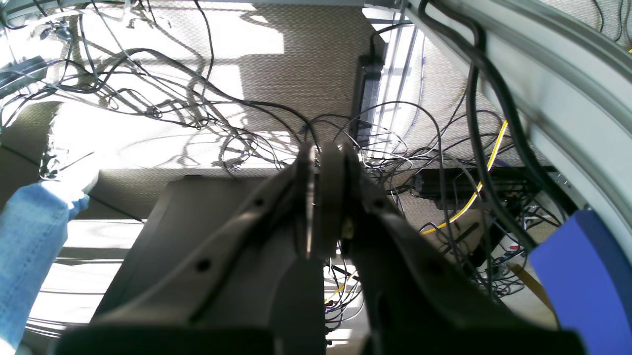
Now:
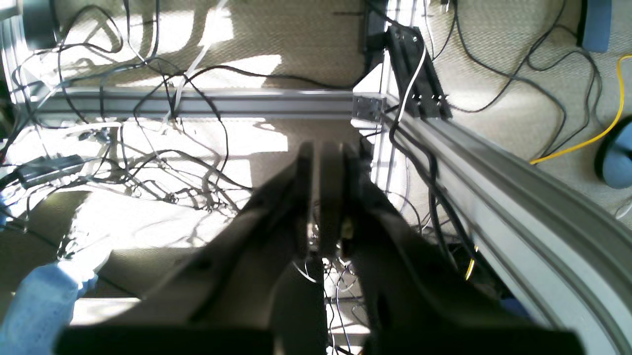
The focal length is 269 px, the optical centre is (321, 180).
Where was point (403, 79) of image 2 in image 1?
out of view
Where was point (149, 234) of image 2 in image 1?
[136, 152]
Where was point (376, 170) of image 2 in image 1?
[387, 79]
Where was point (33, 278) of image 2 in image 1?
[17, 199]
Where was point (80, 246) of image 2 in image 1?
[63, 164]
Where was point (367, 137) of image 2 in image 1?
[381, 33]
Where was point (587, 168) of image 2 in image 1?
hidden
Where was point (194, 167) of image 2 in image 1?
[175, 74]
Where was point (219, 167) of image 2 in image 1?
[204, 74]
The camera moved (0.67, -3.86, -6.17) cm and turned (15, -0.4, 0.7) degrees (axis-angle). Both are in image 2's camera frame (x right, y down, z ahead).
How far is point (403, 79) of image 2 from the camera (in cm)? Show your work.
Same point in image 1: out of view, so can't triangulate
Estimated depth ≈ 42.4 cm
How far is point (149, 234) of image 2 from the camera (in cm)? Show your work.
Same point in image 1: (136, 152)
Lens distortion: small
Corrected for the turn = (136, 152) rotated by (-15, 0.4, -0.7) degrees = (137, 225)
Shift in x = 137 - 149 = -12 px
Pixels from centre = 137 - 321 = -184 px
Depth = (focal length × move right - pixels from centre × move ahead) / shift = (269 × 0.67 - (-184) × (-6.17)) / (-12) = (180.23 - 1135.28) / (-12) = -955.05 / (-12) = 79.6 cm
